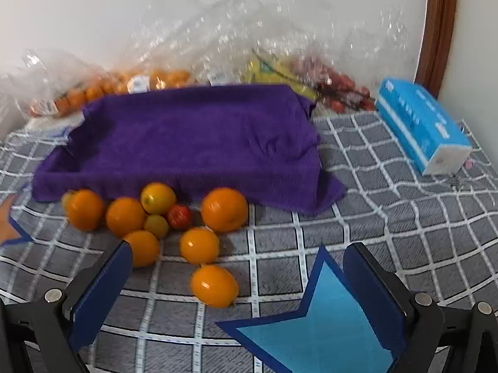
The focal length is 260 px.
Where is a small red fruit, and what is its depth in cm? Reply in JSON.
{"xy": [179, 216], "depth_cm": 23.0}
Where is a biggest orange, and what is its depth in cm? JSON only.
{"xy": [224, 210], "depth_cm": 21.8}
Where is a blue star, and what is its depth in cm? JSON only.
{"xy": [320, 340], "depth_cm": 15.1}
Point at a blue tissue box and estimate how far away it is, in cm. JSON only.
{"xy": [421, 125], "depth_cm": 25.9}
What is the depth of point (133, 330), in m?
0.16
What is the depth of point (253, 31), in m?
0.39
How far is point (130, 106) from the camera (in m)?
0.40
